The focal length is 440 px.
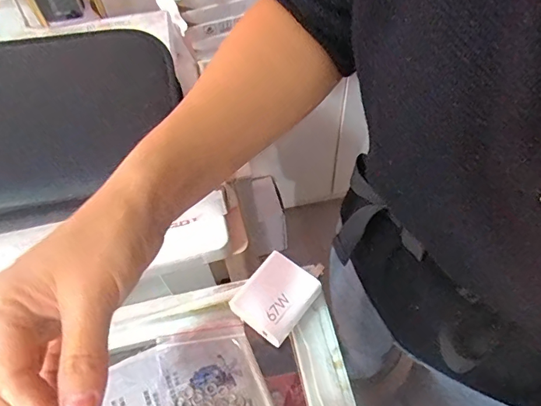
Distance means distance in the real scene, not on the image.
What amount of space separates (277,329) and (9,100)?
32.6 centimetres

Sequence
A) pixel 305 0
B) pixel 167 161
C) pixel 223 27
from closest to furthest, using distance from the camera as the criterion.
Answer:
pixel 167 161 → pixel 305 0 → pixel 223 27

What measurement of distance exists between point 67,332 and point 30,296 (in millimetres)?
25

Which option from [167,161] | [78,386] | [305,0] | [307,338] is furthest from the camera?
[307,338]

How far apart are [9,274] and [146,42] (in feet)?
1.03

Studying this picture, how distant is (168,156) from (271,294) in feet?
0.48

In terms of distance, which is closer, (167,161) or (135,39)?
(167,161)

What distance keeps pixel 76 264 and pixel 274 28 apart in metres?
0.20

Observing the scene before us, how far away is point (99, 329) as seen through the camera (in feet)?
0.66

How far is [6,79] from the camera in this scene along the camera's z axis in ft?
1.38

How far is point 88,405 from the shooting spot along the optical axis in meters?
0.19

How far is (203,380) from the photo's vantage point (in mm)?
335

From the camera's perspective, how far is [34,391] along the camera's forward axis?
19.0 cm

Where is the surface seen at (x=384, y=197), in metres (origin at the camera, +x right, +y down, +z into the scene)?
(0.096, -0.005, 0.365)

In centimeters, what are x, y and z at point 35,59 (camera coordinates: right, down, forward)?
(-22.0, -13.4, 42.8)

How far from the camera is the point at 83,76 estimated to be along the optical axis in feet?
1.47

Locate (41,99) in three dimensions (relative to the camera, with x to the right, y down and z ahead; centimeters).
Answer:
(-22.0, -10.0, 43.9)

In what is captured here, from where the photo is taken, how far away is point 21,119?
1.436 ft

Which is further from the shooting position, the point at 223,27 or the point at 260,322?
the point at 223,27

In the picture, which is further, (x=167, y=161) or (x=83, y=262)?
(x=167, y=161)

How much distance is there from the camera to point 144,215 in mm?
229

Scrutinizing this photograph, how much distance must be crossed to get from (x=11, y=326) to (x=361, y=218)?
0.28 meters

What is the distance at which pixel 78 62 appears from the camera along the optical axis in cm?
43.9
